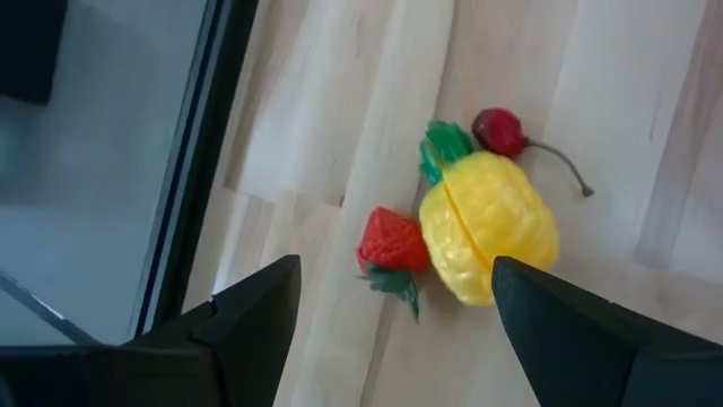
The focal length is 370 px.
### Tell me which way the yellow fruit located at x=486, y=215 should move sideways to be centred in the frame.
left

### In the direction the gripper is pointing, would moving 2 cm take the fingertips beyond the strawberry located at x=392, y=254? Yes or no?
no

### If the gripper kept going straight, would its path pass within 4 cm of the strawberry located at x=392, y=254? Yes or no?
yes

